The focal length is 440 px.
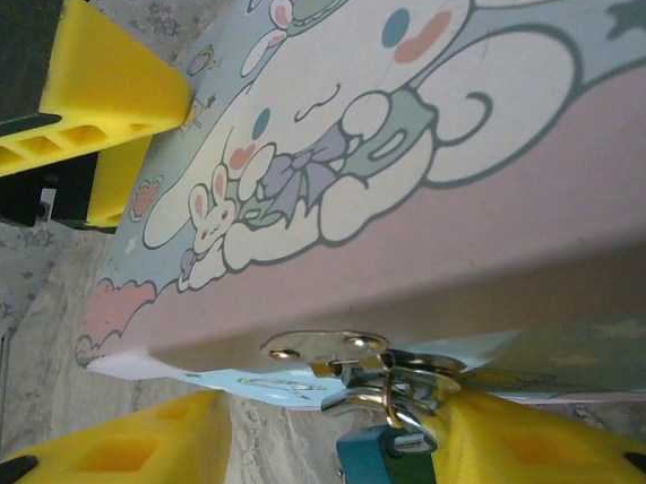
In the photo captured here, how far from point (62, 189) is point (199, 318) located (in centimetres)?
14.5

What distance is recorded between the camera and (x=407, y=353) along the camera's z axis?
0.230 feet

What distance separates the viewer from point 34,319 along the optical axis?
0.519 m

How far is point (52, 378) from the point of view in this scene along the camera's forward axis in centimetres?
37.2

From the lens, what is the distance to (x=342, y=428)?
0.137m

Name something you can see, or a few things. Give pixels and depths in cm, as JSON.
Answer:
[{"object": "padlock", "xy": [373, 468], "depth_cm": 8.3}, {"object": "hasp", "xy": [328, 351], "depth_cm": 7.1}]

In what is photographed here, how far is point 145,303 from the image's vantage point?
95 millimetres

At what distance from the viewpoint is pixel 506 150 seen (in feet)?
0.138

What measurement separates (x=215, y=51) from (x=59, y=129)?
5.3 cm

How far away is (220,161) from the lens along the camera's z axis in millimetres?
97

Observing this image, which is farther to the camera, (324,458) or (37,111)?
(324,458)

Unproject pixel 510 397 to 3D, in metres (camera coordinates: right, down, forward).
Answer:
(0.040, 0.034, 0.095)

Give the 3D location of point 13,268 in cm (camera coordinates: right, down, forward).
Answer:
(-42.8, 3.7, 60.5)

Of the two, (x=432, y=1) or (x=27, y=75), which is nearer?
(x=432, y=1)

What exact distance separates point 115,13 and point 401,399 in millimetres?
677

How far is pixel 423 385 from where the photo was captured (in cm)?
7.8

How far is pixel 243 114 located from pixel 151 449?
0.069 metres

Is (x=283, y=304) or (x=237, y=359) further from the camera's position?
(x=237, y=359)
